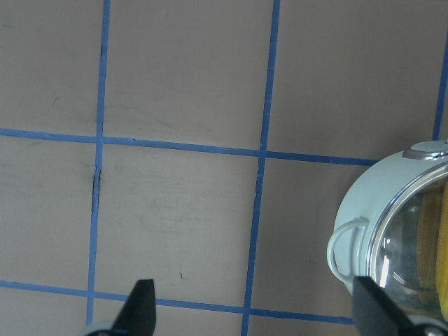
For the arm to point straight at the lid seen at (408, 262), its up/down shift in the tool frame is 9.7 cm down.
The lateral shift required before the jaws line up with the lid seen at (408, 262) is 23.2 cm to the right.
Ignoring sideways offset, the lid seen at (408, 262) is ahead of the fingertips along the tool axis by 26.3 cm.
